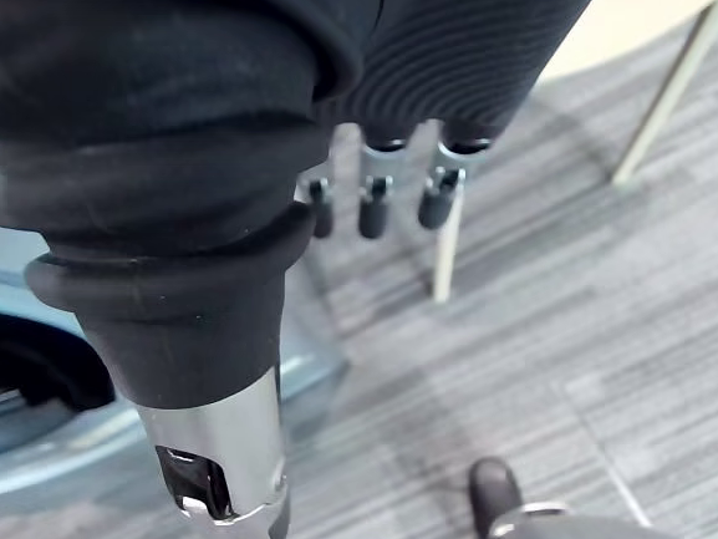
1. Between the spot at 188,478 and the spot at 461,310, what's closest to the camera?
The spot at 188,478.
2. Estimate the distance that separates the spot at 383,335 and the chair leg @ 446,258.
About 7.9 inches.
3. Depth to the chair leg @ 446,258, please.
About 20.0 inches.
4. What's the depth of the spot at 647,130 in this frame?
About 20.9 inches.
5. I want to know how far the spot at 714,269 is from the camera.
About 22.0 inches.
